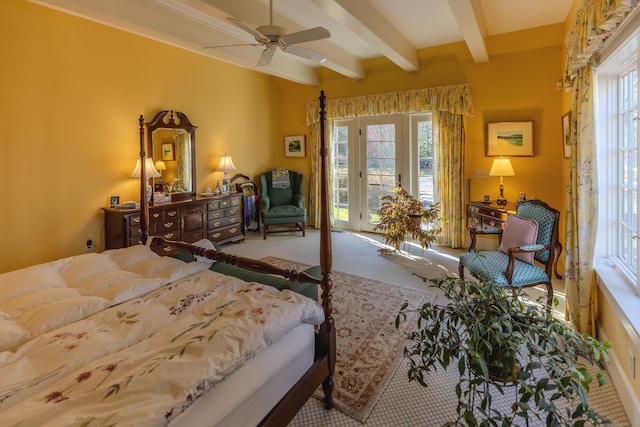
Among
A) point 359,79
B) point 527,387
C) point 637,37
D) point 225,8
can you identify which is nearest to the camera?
point 527,387

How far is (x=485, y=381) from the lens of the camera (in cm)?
116

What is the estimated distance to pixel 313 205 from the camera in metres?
6.76

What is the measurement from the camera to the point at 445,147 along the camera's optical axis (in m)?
5.10

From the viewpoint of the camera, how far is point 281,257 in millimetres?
4844

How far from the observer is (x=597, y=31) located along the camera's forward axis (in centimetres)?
215

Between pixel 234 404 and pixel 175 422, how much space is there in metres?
0.22

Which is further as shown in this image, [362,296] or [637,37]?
[362,296]

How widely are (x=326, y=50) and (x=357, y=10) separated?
1.56 metres

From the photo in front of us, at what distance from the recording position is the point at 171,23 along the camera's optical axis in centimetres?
374

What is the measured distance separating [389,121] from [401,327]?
3905mm

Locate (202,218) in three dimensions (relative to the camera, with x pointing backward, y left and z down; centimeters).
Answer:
(-506, 174, 7)

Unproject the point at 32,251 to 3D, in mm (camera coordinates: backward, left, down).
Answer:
(-3703, 3123, 413)

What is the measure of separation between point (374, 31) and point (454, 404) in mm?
3571

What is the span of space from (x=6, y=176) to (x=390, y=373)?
4.11 m

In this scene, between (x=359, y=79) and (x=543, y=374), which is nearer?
(x=543, y=374)

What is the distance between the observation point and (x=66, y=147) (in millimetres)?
3893

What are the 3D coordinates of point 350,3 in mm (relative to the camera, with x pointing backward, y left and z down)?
(-3223, -288, -1985)

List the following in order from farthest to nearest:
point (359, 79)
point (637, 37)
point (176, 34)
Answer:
1. point (359, 79)
2. point (176, 34)
3. point (637, 37)

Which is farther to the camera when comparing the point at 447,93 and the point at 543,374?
the point at 447,93

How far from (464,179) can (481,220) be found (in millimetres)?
930

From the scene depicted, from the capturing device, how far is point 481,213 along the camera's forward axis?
4352mm

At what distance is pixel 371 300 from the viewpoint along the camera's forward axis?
334 cm
